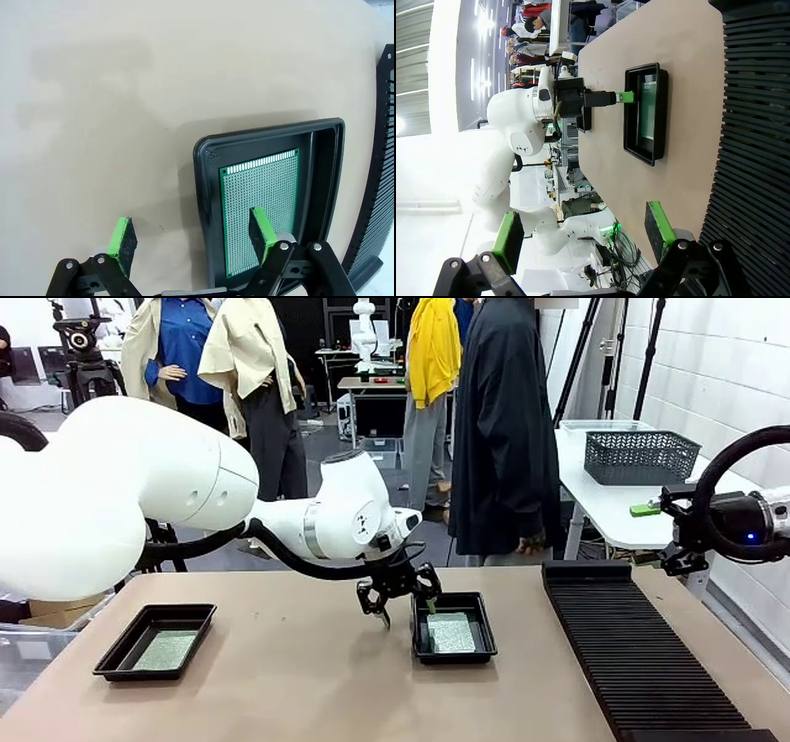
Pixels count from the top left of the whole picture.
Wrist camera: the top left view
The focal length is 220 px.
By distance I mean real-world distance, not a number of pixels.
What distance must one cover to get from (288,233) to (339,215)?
0.652 feet

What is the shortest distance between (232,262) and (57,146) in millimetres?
170

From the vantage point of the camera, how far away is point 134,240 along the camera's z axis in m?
0.133

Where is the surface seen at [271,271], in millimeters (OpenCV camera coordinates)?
(32, 51, 81)

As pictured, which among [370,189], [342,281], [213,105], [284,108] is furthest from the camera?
[370,189]

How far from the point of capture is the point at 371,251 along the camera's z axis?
30.7 cm

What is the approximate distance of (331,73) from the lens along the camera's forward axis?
6.91 inches

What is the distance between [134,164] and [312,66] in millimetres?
164

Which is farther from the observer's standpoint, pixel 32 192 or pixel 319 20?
pixel 319 20

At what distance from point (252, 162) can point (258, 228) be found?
0.192ft

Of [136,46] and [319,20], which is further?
[319,20]

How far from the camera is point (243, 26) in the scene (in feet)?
0.443

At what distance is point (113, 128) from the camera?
0.404 feet

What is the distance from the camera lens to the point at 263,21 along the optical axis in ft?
0.456

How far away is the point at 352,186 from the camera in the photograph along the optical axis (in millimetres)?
237

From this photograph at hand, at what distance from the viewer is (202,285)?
0.589ft

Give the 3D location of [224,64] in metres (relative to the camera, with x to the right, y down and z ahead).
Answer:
(0.019, -0.056, 0.137)
